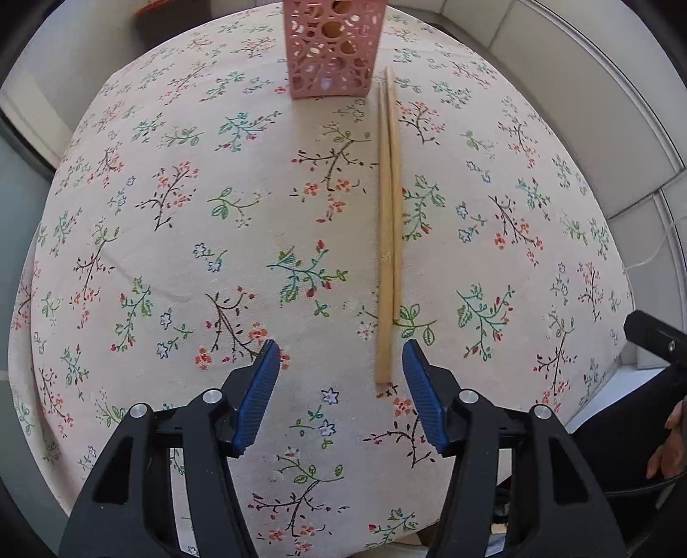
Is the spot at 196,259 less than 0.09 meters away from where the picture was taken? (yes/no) No
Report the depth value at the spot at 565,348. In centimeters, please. 14.7 centimeters
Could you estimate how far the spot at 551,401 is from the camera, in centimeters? 13.6 centimeters
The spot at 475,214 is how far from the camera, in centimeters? 16.5 centimeters
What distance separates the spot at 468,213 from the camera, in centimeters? 16.5 centimeters
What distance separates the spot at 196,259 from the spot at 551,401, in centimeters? 26.6 centimeters
